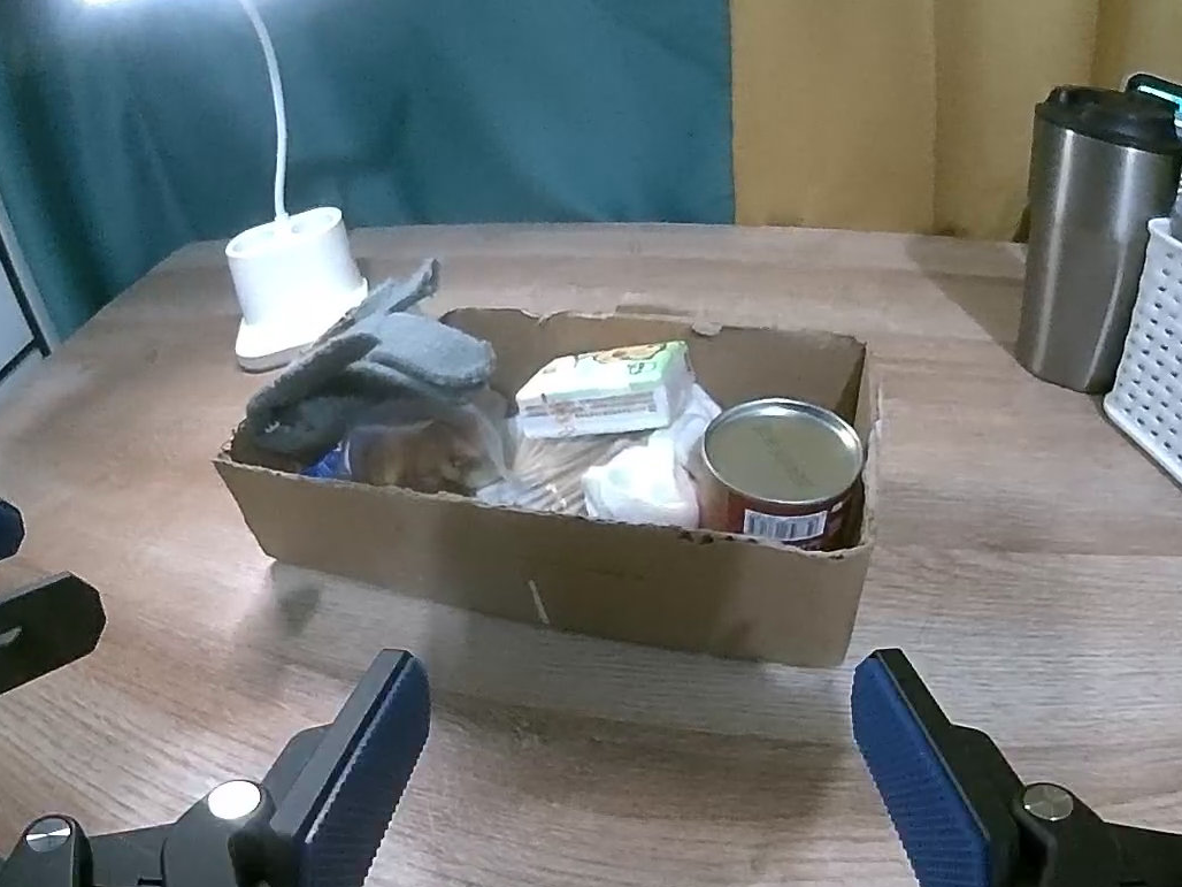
- Using top-left origin pixel coordinates, which of the steel tumbler or the white wad has the minimum vertical coordinate?
- the steel tumbler
- Mirror the photo across its vertical centre line. From the white wad, which way is the lit white desk lamp now, left or right?
- right
- Suppose you list the objects from nearest to farthest relative to the camera. Is the steel tumbler listed earlier than the lit white desk lamp?
- yes
- Picture this frame reflected across its horizontal center line. On which side of the lit white desk lamp, right or left, does the white wad land?
- right
- Scanning this image left to right, as in English, would you reach the steel tumbler after or before the centre?
- after
